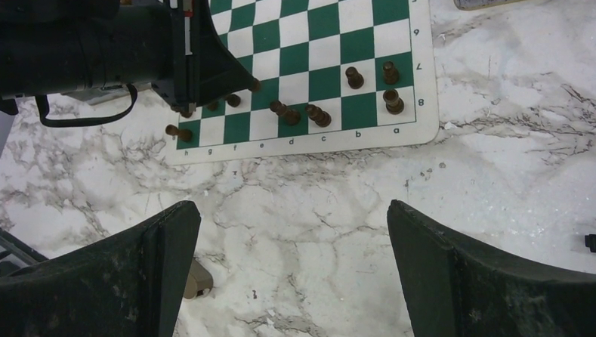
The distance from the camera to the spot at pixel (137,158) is 46 centimeters.
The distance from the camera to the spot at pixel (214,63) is 30 centimeters.
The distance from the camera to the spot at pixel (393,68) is 31 centimeters.
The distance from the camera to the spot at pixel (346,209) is 33 centimeters.
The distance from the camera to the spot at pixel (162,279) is 11 centimeters.
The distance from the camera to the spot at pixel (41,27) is 20 centimeters.
